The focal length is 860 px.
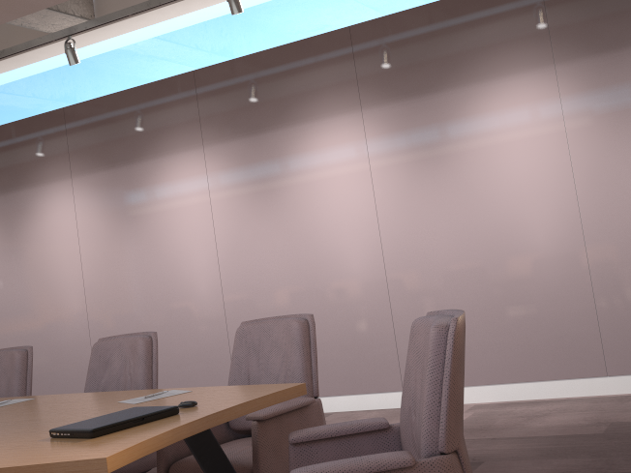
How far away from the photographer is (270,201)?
7203mm

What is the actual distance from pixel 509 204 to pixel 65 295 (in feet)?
14.5

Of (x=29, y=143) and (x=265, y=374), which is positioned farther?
(x=29, y=143)

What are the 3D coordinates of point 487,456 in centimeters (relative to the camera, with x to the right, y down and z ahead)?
(94, 120, 474)

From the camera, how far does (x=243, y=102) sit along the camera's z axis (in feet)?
24.0

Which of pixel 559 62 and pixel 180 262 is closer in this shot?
pixel 559 62

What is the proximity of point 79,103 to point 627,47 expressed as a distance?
5.01 meters

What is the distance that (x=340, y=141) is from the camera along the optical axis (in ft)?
22.5

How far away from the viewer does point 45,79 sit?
885 cm

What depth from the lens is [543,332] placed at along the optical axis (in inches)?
241

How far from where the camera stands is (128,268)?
26.1 feet

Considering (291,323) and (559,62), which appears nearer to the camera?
(291,323)

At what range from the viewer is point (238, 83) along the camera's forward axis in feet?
24.0

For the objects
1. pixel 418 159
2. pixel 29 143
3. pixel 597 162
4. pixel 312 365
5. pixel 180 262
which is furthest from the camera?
pixel 29 143

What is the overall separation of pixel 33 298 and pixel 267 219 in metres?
2.80

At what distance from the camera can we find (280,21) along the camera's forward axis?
7488mm

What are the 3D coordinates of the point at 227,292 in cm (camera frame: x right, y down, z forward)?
(-75, 48, 744)

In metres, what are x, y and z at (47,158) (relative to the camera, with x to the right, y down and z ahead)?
(-2.59, -0.76, 8.41)

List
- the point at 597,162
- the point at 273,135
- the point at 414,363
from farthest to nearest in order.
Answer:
the point at 273,135
the point at 597,162
the point at 414,363

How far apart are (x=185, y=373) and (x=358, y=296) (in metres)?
1.86

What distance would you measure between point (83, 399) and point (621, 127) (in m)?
4.04

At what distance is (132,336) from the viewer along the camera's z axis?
4469 mm

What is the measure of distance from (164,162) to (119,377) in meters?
3.58
